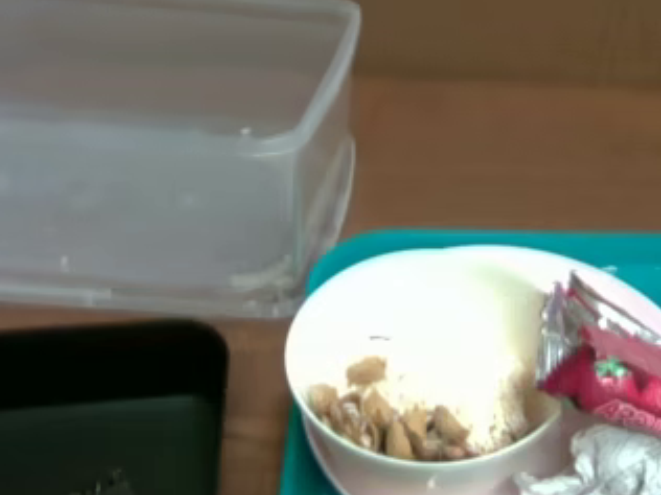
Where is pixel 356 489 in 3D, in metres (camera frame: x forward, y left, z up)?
(0.250, -0.010, -0.089)

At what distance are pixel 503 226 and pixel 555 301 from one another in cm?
16.8

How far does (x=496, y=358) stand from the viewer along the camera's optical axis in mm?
309

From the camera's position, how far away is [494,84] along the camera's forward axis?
589 millimetres

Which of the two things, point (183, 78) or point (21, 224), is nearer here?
point (21, 224)

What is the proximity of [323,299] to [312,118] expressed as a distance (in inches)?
3.30

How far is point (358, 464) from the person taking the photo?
0.785ft

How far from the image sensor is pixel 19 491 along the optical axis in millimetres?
295

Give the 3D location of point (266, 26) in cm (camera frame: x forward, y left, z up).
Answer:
(44.7, 3.8, 14.0)

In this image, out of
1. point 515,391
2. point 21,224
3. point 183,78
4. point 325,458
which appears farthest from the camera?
point 183,78

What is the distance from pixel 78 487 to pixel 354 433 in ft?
0.382

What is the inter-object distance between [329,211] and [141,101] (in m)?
0.180

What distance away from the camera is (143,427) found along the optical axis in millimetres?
316

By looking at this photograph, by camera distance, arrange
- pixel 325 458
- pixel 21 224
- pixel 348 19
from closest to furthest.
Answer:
pixel 325 458 → pixel 21 224 → pixel 348 19

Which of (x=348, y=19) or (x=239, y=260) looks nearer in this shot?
(x=239, y=260)

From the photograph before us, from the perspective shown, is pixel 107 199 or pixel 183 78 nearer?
pixel 107 199

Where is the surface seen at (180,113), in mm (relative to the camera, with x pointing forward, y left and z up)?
(513, 102, 95)

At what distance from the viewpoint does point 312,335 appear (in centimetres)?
30.4

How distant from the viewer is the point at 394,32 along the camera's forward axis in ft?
1.920

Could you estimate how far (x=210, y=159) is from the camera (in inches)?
12.09

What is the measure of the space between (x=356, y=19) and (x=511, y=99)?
0.208 metres

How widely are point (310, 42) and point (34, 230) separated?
0.197 metres

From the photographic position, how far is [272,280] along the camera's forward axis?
36.5 cm
